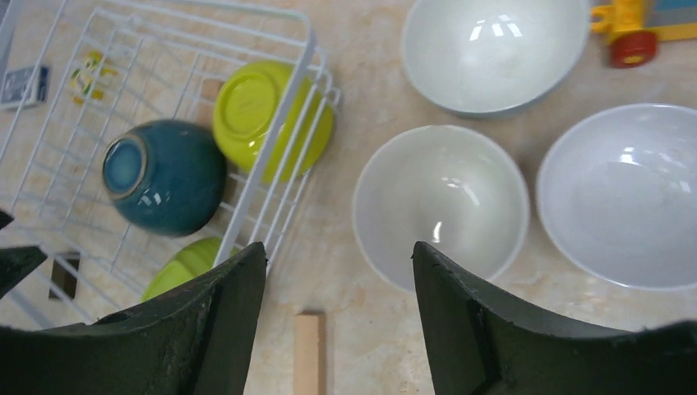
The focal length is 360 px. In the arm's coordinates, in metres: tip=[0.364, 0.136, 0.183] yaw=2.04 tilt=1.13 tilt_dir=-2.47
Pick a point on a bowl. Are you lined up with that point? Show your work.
Bowl: at (441, 193)
Where the gripper would land if lowered vertically: (418, 264)
Offset right in the picture ≈ 0.023 m
Offset up in the picture ≈ 0.058 m
Picture right, in the arm's axes = (cos(yaw), sin(yaw)) = (cos(2.04), sin(2.04)) = (-0.452, 0.892)
Picture up, in the arm's axes = (-sin(yaw), cos(yaw)) = (-0.892, -0.452)
Move = offset right × picture right + offset up × picture up = 0.023 × (-0.452, 0.892) + 0.058 × (-0.892, -0.452) = (-0.062, -0.006) m
New position = tip + move = (0.364, 0.136) + (-0.062, -0.006) = (0.302, 0.130) m
Distance to move = √((-0.062)² + (-0.006)²) = 0.062 m
Lined up (within 0.02 m)? 0.062 ≥ 0.02, so no
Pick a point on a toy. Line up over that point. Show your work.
Toy: at (637, 22)
Where the gripper would land if lowered vertically: (418, 264)
Offset right in the picture ≈ 0.165 m
Offset up in the picture ≈ 0.159 m
Picture right, in the arm's axes = (cos(yaw), sin(yaw)) = (cos(2.04), sin(2.04)) = (-0.452, 0.892)
Picture up, in the arm's axes = (-sin(yaw), cos(yaw)) = (-0.892, -0.452)
Move = offset right × picture right + offset up × picture up = 0.165 × (-0.452, 0.892) + 0.159 × (-0.892, -0.452) = (-0.216, 0.075) m
New position = tip + move = (0.364, 0.136) + (-0.216, 0.075) = (0.148, 0.211) m
Distance to move = √((-0.216)² + 0.075²) = 0.229 m
Lined up before the move (within 0.02 m)? 0.229 ≥ 0.02, so no
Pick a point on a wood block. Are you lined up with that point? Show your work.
Wood block: at (311, 322)
Where the gripper would land if lowered vertically: (418, 264)
Offset right in the picture ≈ -0.094 m
Offset up in the picture ≈ -0.051 m
Picture right, in the arm's axes = (cos(yaw), sin(yaw)) = (cos(2.04), sin(2.04)) = (-0.452, 0.892)
Picture up, in the arm's axes = (-sin(yaw), cos(yaw)) = (-0.892, -0.452)
Move = offset right × picture right + offset up × picture up = -0.094 × (-0.452, 0.892) + (-0.051) × (-0.892, -0.452) = (0.088, -0.061) m
New position = tip + move = (0.364, 0.136) + (0.088, -0.061) = (0.452, 0.075) m
Distance to move = √(0.088² + (-0.061)²) = 0.107 m
Lined up (within 0.02 m)? 0.107 ≥ 0.02, so no
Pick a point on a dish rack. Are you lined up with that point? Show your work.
Dish rack: at (163, 53)
Where the gripper would land if lowered vertically: (418, 264)
Offset right in the picture ≈ -0.318 m
Offset up in the picture ≈ 0.272 m
Picture right, in the arm's axes = (cos(yaw), sin(yaw)) = (cos(2.04), sin(2.04)) = (-0.452, 0.892)
Picture up, in the arm's axes = (-sin(yaw), cos(yaw)) = (-0.892, -0.452)
Move = offset right × picture right + offset up × picture up = -0.318 × (-0.452, 0.892) + 0.272 × (-0.892, -0.452) = (-0.099, -0.407) m
New position = tip + move = (0.364, 0.136) + (-0.099, -0.407) = (0.265, -0.271) m
Distance to move = √((-0.099)² + (-0.407)²) = 0.419 m
Lined up (within 0.02 m)? 0.419 ≥ 0.02, so no
